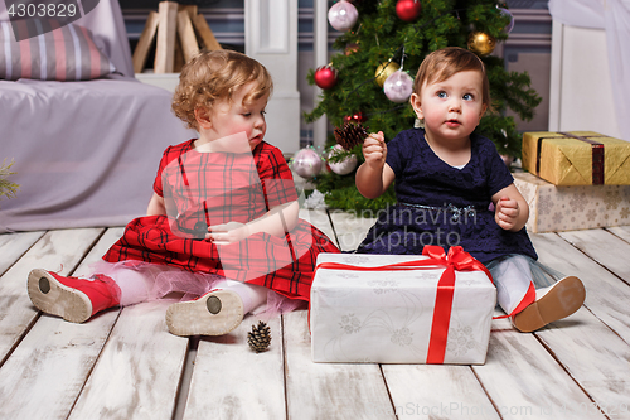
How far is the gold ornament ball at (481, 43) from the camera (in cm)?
188.3
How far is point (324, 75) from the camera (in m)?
2.117
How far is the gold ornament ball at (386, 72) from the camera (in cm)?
196.4
